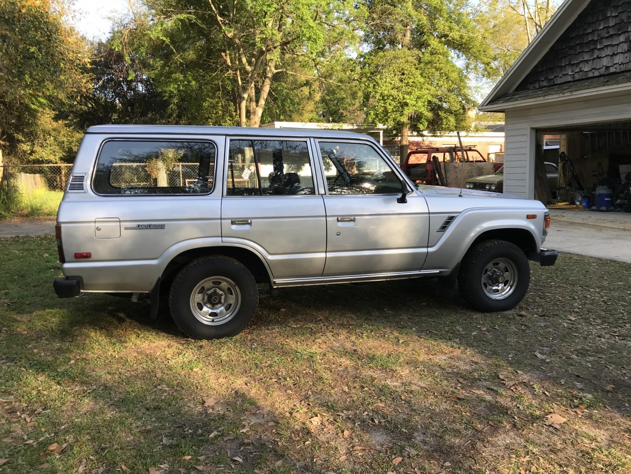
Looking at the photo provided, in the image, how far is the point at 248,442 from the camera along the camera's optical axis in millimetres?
3096

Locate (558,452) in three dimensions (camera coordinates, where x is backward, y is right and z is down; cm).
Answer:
(-299, 143, 127)

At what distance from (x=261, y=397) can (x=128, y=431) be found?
36.2 inches

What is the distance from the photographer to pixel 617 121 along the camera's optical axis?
1208 centimetres

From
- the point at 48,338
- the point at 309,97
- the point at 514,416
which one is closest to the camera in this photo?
the point at 514,416

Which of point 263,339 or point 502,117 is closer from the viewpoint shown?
point 263,339

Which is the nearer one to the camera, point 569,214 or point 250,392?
point 250,392

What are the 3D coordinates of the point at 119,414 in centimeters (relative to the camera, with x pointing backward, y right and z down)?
(-340, -132, 119)

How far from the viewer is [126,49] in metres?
19.5

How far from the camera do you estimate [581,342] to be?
4676mm

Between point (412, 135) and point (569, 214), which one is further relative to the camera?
point (412, 135)

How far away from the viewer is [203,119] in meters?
27.7

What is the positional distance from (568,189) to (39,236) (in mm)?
14843

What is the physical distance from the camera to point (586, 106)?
12.6 metres

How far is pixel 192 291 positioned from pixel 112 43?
16952 millimetres

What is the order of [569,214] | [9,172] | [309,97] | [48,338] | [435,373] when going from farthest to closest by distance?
[309,97], [9,172], [569,214], [48,338], [435,373]

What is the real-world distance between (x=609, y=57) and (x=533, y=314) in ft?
31.5

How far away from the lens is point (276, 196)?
4727mm

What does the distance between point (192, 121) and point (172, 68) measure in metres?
8.02

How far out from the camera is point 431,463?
2.89 meters

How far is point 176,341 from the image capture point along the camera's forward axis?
4754mm

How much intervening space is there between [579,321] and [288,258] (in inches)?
122

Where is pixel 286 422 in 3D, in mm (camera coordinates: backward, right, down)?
(-3322, -188, 1214)
